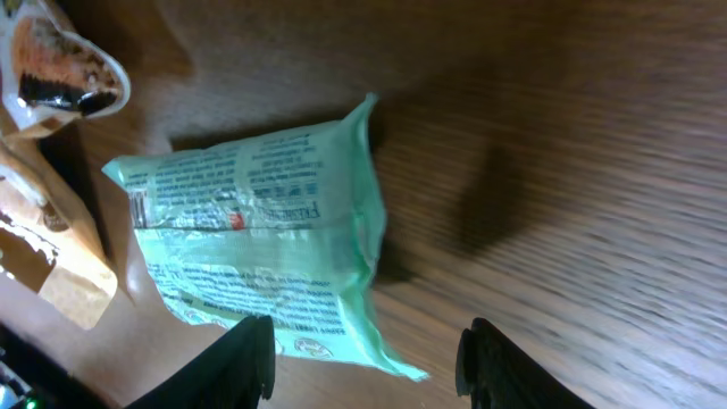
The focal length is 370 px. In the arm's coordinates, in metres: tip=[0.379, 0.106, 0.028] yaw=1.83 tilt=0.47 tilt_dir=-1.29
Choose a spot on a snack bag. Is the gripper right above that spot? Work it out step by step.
Snack bag: pixel (258, 214)
Where the gripper would land: (367, 326)
Gap right in the image: about -0.035 m
Gap up in the image: about 0.025 m
Image right, in the arm's axes = (cos(yaw), sin(yaw)) = (cos(1.83), sin(1.83)) = (-0.256, 0.967)
Image up, in the arm's axes = (-sin(yaw), cos(yaw)) = (-0.967, -0.256)
Move = gap right * image right + gap up * image up = -0.035 * (-0.256, 0.967) + 0.025 * (-0.967, -0.256) = (-0.015, -0.040) m
New position = tip + move = (0.379, 0.106) + (-0.015, -0.040) = (0.364, 0.066) m
Distance to move = sqrt((-0.015)^2 + (-0.040)^2) = 0.043 m
Lined up (within 0.02 m)? 0.043 >= 0.02, so no
